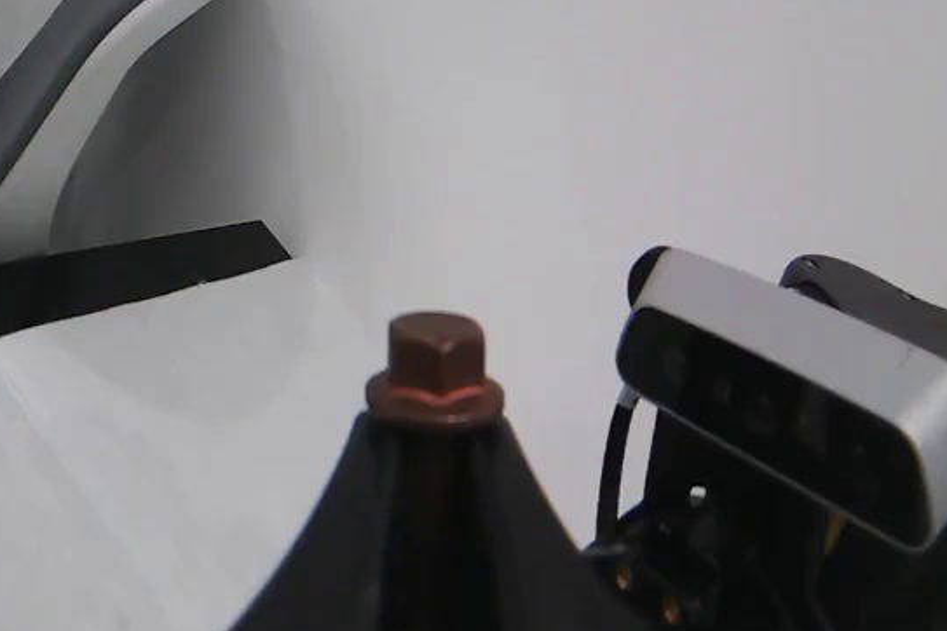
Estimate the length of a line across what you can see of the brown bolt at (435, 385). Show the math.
Physical size ≈ 1.5 cm
Edges: (435, 312), (435, 426)
Apparent size = 426 - 312 = 114 px
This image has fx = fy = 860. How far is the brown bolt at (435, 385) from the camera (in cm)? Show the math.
Distance from the camera = focal length · physical size / apparent size = 860 · 1.5 / 114 = 11.3 cm
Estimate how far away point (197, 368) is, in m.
0.561
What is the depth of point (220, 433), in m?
0.531
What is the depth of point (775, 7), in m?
0.475
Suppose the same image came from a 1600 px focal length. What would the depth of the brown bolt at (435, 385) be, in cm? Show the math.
Distance from the camera = focal length · physical size / apparent size = 1600 · 1.5 / 114 = 21.1 cm
